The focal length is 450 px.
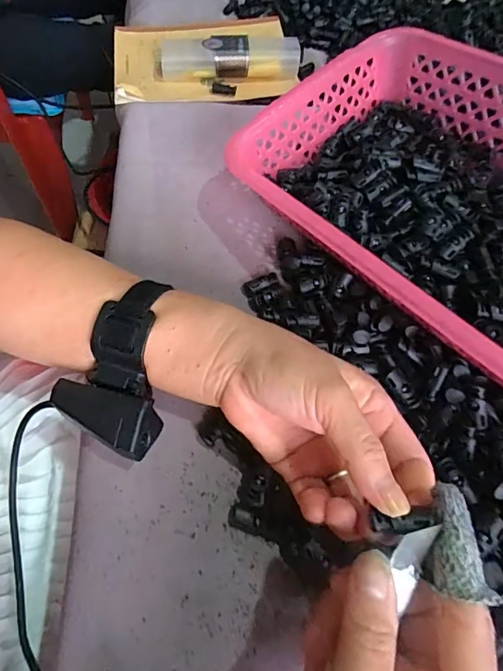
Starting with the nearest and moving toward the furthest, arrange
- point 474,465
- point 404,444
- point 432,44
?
1. point 404,444
2. point 474,465
3. point 432,44

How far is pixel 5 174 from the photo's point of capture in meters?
0.73

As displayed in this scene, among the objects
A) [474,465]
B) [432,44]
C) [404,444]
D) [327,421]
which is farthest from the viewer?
[432,44]

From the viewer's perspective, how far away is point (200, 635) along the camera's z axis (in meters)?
0.28

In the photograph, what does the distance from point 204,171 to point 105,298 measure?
0.19 m

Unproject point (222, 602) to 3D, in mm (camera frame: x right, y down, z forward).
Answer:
(-21, 145, 292)

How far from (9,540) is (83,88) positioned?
0.67m

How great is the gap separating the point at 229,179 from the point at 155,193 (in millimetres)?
71

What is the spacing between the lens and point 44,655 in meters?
0.35

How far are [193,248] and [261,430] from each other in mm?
172

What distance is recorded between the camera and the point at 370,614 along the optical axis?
21.8 cm

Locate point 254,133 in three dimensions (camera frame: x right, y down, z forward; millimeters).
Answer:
(1, -171, 349)

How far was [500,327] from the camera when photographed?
31.0cm

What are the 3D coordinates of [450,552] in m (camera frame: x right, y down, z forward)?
(0.082, 0.087, 0.229)

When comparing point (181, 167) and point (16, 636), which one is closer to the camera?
point (16, 636)

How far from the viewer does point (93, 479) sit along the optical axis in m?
0.30

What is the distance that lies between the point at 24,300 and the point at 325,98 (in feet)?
0.98

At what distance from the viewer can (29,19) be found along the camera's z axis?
62.5 centimetres

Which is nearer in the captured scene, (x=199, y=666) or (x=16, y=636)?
(x=199, y=666)

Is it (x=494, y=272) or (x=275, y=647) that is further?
(x=494, y=272)

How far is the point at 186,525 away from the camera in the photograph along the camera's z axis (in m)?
0.30

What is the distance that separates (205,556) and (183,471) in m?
0.05

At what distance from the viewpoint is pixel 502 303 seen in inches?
12.33
